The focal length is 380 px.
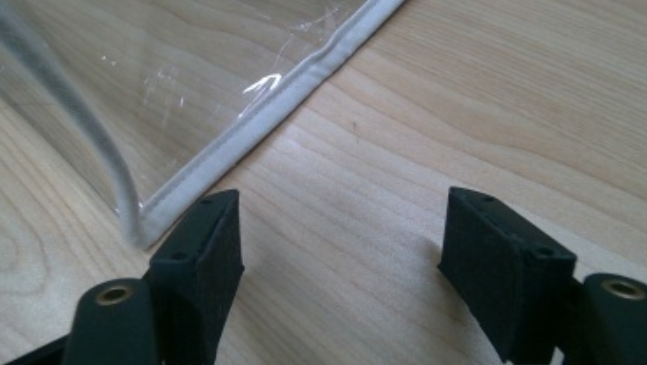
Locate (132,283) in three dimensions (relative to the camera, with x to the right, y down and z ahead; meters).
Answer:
(-0.032, 0.017, 0.063)

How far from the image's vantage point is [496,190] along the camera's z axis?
0.401 ft

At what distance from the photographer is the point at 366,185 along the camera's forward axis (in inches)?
4.91

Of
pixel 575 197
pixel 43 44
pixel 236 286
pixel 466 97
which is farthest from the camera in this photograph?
pixel 43 44

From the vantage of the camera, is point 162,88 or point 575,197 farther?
point 162,88

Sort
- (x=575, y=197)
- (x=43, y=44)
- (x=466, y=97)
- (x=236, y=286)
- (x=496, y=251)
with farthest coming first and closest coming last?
(x=43, y=44) → (x=466, y=97) → (x=575, y=197) → (x=236, y=286) → (x=496, y=251)

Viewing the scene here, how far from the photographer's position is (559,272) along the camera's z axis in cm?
6.2

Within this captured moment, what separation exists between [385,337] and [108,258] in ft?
0.277

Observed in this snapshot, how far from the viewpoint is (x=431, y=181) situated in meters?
0.125

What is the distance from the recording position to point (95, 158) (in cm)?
13.4

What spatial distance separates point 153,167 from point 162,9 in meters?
0.093

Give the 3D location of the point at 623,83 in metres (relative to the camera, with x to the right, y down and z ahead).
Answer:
(0.111, -0.037, 0.145)

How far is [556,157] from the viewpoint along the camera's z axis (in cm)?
12.8

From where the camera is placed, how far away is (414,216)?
11.8cm

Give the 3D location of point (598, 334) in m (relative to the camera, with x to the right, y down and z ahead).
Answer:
(0.039, 0.021, 0.054)

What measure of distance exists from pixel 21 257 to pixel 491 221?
0.132m

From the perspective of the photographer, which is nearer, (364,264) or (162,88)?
(364,264)

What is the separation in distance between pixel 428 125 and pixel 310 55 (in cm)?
5.8

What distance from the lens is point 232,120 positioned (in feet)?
0.466

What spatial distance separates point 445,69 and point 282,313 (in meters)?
0.111

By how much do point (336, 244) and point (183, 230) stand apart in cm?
5.2

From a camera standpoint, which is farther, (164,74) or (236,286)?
(164,74)

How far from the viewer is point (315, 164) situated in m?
0.130
